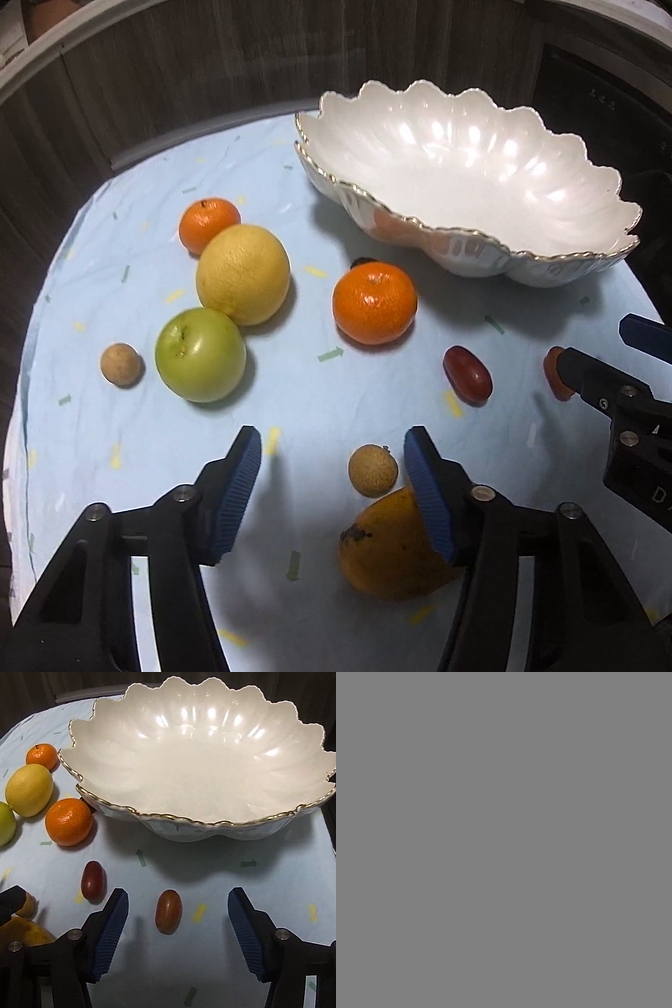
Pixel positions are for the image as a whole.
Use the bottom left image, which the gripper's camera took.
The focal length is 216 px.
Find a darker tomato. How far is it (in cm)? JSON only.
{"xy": [93, 880], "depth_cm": 15.5}
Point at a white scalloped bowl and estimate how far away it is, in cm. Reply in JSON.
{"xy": [118, 728], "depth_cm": 25.0}
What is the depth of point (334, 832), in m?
0.556
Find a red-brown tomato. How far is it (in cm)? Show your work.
Pixel: (168, 911)
Endpoints: (155, 910), (182, 914)
Size in pixels = √((182 - 155)² + (914 - 910)²) = 27 px
Physical size ≈ 1.9 cm
Distance = focal length · physical size / size in pixels = 216 · 1.9 / 27 = 15.2 cm
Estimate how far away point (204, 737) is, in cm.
27.6
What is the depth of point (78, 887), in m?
0.166
